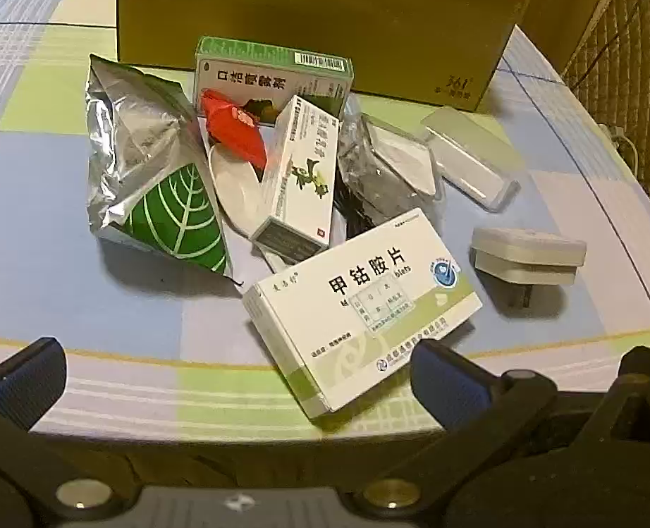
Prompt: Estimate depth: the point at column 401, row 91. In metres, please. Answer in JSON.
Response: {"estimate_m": 0.455}

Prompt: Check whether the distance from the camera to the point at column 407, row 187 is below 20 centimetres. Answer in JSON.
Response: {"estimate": false}

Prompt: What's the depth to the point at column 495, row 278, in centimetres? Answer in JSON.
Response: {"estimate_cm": 35.0}

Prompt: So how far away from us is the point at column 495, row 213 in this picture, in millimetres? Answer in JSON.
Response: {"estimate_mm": 395}

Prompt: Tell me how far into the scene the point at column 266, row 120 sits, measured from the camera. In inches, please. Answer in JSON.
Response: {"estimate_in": 15.3}

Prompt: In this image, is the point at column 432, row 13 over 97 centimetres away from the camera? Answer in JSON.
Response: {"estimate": false}

